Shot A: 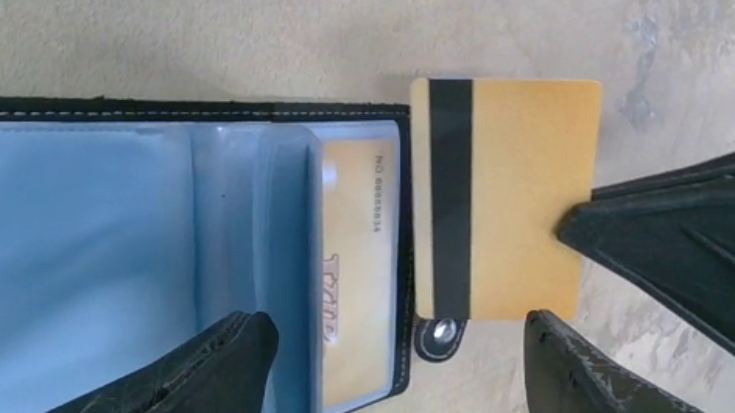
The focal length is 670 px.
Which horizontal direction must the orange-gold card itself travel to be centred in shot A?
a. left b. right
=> a.
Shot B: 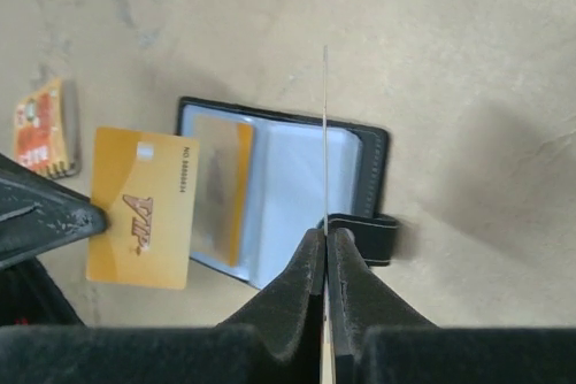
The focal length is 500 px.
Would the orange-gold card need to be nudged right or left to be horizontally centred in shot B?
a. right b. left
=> a.
